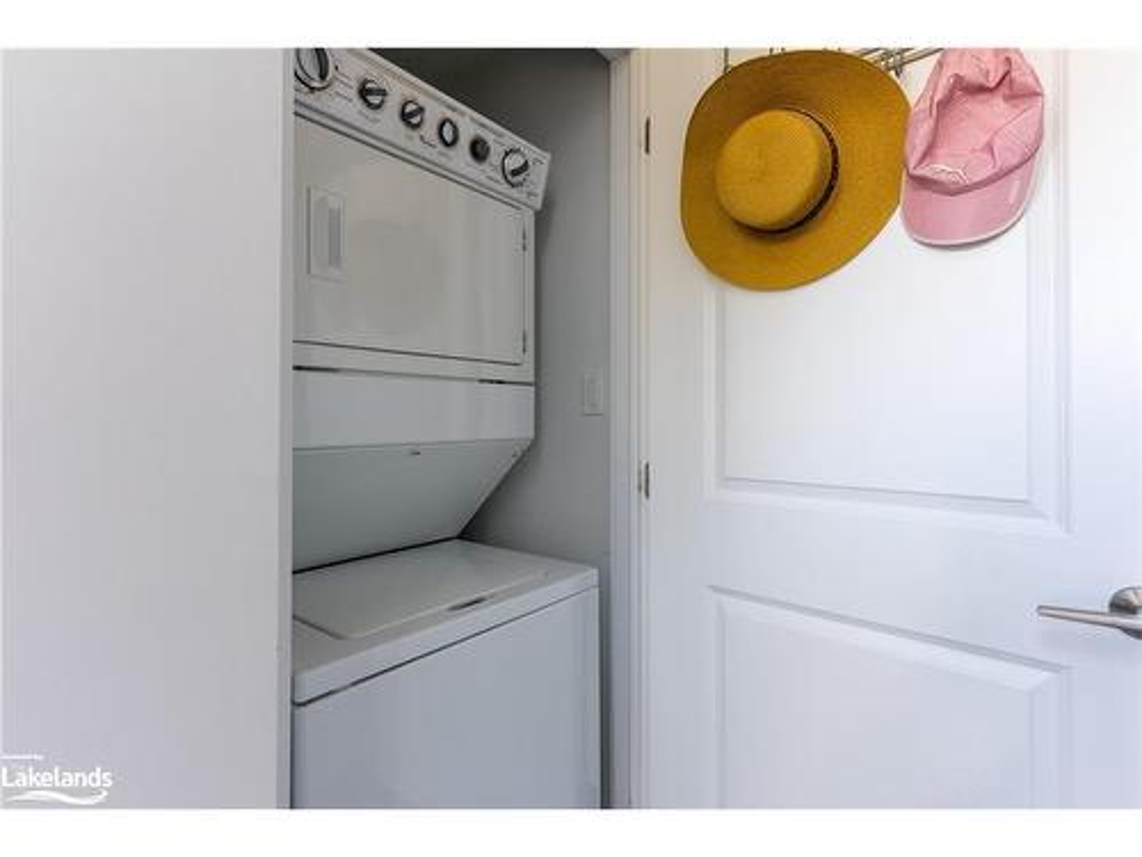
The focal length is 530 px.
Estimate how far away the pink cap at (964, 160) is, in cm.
96.2
